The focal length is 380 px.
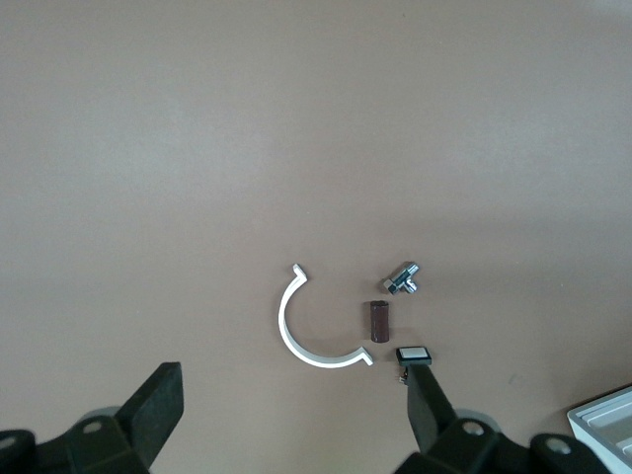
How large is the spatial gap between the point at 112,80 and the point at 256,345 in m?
0.459

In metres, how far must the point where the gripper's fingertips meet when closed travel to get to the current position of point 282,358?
0.483

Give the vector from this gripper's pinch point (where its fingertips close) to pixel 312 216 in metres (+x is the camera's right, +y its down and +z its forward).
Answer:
(0.000, -0.100, 0.430)

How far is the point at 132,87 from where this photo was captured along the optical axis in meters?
0.563

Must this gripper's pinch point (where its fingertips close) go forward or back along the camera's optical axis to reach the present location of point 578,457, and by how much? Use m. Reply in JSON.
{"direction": "back", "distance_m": 0.071}

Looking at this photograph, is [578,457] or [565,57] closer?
[578,457]

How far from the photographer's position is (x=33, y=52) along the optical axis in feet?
1.816

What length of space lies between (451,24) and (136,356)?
28.02 inches

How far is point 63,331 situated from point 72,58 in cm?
42.1

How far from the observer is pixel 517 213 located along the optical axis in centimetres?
59.9

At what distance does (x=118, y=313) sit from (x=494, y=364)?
0.621m

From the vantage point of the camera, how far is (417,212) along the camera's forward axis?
59.6 cm

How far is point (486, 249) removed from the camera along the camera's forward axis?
606 mm

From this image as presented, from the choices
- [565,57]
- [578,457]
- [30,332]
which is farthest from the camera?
[30,332]

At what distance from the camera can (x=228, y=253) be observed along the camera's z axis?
1.971 feet

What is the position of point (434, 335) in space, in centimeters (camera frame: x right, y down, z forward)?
(19.0, 15.4, 62.5)

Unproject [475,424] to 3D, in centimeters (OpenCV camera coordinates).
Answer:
(4.3, 5.0, 10.5)

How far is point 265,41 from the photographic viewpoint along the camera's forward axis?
55.7 cm

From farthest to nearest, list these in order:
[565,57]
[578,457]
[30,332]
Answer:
[30,332], [565,57], [578,457]

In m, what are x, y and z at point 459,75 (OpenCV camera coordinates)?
(0.210, -0.247, 0.567)

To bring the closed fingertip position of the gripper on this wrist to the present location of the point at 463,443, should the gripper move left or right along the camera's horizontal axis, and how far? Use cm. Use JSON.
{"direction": "right", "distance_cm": 4.8}

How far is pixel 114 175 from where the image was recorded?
58.1 cm

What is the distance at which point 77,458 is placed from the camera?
0.315ft

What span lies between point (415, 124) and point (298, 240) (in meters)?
0.250

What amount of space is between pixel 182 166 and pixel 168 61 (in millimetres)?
152

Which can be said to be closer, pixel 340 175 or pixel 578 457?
pixel 578 457
